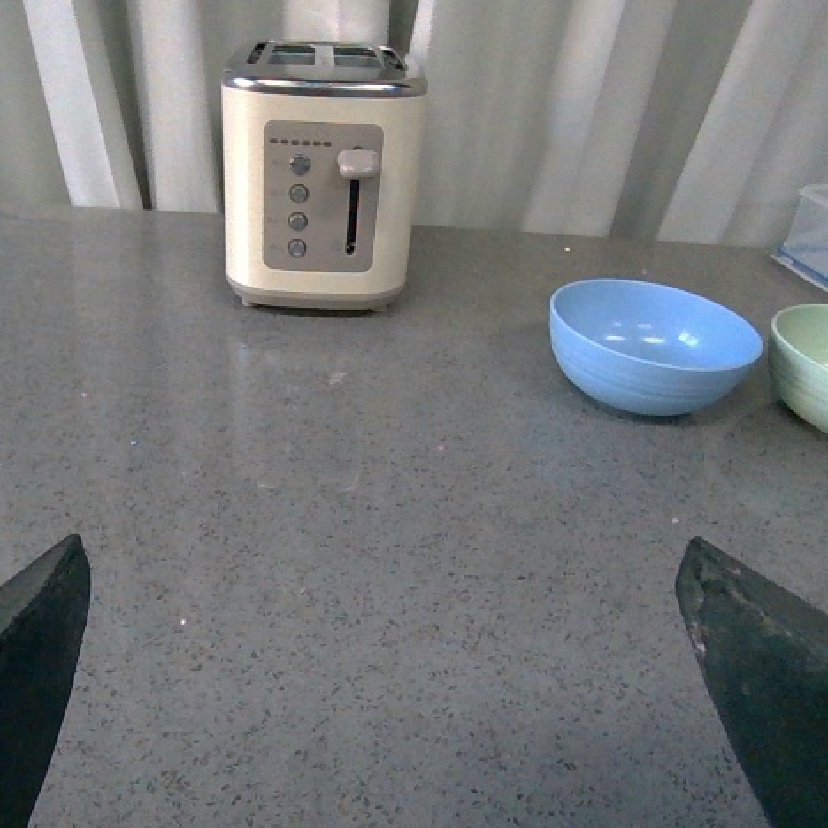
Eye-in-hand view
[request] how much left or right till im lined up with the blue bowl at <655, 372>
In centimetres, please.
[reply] 19.8 centimetres right.
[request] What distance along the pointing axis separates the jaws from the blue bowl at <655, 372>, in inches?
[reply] 11.8 inches in the pointing direction.
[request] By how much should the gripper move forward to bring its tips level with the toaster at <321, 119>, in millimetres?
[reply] Around 447 millimetres forward.
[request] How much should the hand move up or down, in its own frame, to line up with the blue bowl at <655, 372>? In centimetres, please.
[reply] Go 11.9 centimetres down.
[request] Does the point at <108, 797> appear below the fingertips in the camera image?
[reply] Yes.
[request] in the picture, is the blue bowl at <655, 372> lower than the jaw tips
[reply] No.
